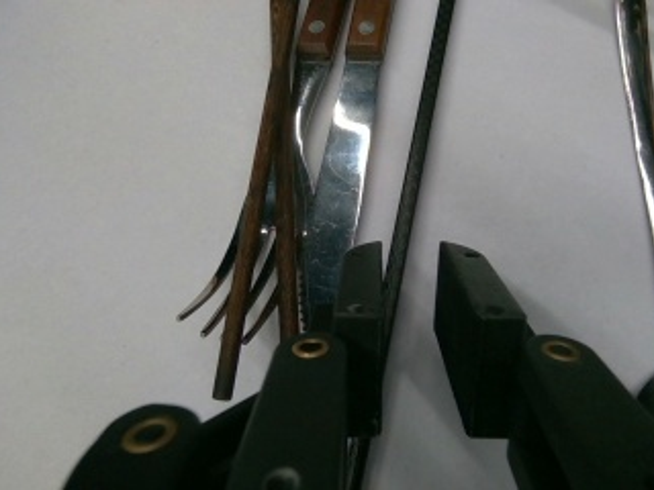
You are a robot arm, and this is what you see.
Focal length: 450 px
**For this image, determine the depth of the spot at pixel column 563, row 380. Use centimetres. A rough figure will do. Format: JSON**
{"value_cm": 6}

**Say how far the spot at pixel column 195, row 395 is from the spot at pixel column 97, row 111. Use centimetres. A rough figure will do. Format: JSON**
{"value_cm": 12}

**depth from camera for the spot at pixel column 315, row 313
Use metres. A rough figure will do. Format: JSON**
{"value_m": 0.09}

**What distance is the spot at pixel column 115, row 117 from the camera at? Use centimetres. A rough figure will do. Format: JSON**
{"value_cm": 17}

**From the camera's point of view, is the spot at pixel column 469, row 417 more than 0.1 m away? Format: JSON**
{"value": false}

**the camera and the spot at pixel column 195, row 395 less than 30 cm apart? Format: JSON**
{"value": true}

